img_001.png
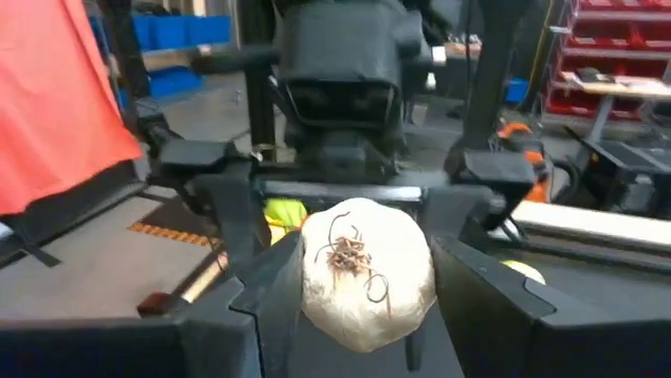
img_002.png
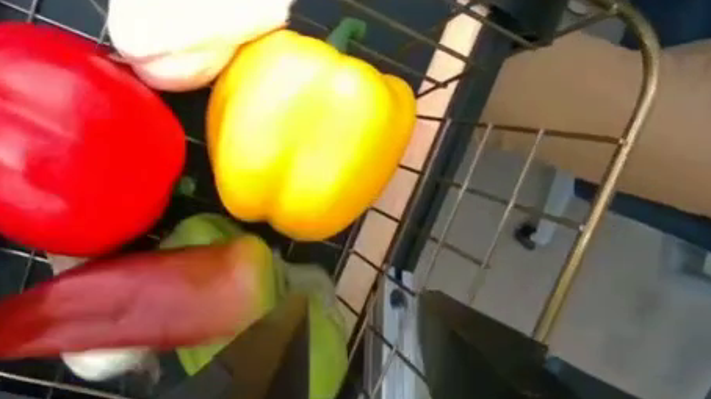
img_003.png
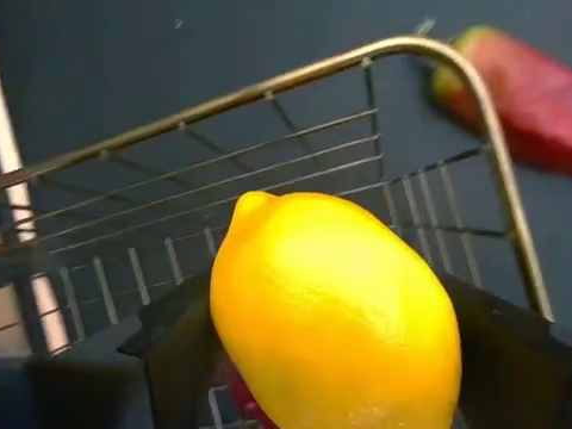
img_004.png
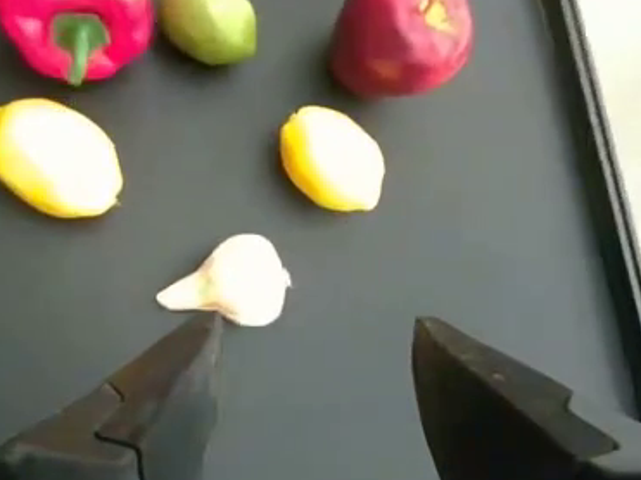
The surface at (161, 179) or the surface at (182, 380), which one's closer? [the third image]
the surface at (182, 380)

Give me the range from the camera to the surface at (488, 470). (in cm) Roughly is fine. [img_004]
approx. 8cm

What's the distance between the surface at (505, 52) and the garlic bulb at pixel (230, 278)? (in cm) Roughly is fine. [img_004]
approx. 30cm

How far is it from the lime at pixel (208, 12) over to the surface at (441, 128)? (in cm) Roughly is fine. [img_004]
approx. 19cm

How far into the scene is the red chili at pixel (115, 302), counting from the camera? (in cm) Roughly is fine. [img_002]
approx. 17cm

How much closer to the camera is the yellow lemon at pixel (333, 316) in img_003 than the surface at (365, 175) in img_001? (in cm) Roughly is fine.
10cm

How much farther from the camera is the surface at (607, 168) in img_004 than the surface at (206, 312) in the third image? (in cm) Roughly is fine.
37cm

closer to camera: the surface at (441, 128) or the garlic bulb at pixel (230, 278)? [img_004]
the garlic bulb at pixel (230, 278)

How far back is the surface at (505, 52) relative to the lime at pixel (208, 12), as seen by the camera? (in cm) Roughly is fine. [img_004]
approx. 16cm

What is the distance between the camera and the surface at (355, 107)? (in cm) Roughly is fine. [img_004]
approx. 38cm

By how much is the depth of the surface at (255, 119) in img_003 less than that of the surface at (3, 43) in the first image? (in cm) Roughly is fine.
143cm

